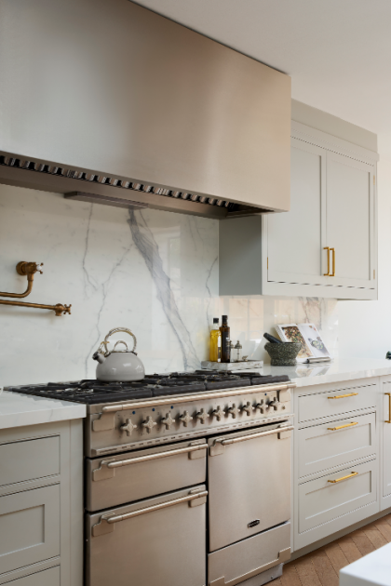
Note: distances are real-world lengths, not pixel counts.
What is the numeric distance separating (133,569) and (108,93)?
5.75 ft

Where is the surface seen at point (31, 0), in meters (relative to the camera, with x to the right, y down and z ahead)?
(-0.55, -0.97, 2.20)

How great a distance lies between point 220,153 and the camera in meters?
2.85

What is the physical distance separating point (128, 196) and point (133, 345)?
692mm

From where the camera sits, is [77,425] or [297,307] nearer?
[77,425]

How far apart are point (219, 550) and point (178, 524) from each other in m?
0.29

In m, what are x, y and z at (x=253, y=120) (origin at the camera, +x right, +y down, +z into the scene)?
(0.28, -0.81, 3.01)

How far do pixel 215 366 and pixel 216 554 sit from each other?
1.01 m

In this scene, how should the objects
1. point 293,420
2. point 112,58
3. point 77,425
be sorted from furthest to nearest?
point 293,420
point 112,58
point 77,425

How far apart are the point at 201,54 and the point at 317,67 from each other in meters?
0.72

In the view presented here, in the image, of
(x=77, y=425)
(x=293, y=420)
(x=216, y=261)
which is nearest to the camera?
(x=77, y=425)

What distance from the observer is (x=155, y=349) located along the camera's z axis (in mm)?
3072

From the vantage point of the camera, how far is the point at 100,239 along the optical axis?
113 inches

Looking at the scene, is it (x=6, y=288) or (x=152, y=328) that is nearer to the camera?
(x=6, y=288)

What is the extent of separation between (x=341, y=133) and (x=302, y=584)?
105 inches

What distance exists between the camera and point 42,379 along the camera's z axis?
8.57 feet

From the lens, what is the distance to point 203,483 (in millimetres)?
2418

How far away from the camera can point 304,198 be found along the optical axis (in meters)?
3.53

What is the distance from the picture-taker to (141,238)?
3059 millimetres

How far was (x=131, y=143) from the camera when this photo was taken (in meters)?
2.47

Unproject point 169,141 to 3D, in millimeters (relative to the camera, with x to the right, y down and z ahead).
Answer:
(-104, -617, 2619)

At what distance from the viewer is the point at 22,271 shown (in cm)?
257

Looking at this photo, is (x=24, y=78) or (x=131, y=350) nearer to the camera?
(x=24, y=78)
